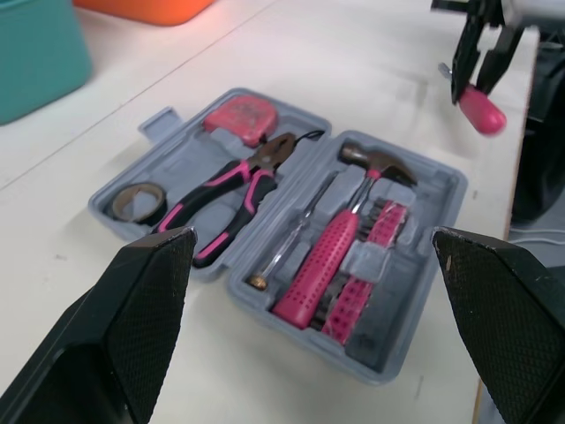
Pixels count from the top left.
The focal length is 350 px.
Between point column 237, row 14 and the thin screwdriver at column 291, row 242, which is further from where the shot was taken?
A) point column 237, row 14
B) the thin screwdriver at column 291, row 242
A
Between point column 275, row 197 and point column 418, row 389, what's closest to the camera?
A) point column 275, row 197
B) point column 418, row 389
B
does the camera sit more than 16 cm from point column 314, row 398
A) No
B) Yes
B
How far from the camera would you say point column 311, row 110 is?
A) 10 cm
B) 75 cm
C) 38 cm
D) 19 cm
C
